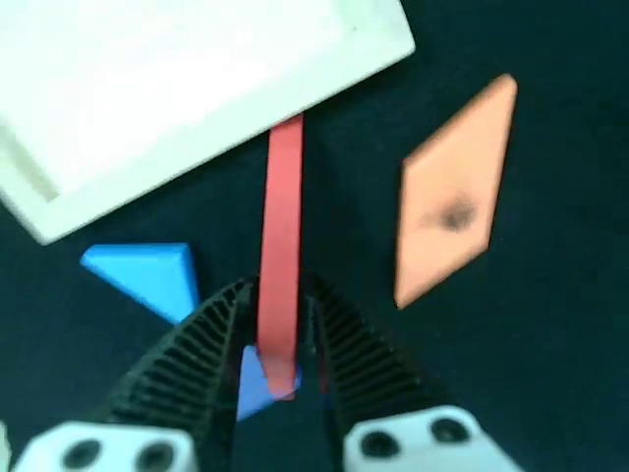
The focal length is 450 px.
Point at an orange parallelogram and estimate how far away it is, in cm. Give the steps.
Location: (453, 202)
Opposite edges: (401, 182), (497, 199)
Span in the image = sqrt((497 - 401)**2 + (199 - 182)**2) = 97 px
Physical span ~ 3.3 cm
Distance from the camera = focal length * physical span / span in the image = 450 * 3.3 / 97 = 15.3 cm
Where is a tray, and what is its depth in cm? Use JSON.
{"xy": [372, 54], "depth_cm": 12.2}
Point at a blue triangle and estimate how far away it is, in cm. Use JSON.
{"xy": [146, 275], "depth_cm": 15.6}
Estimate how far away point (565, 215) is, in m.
0.152
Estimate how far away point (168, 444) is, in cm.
7.3
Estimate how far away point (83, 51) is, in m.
0.127
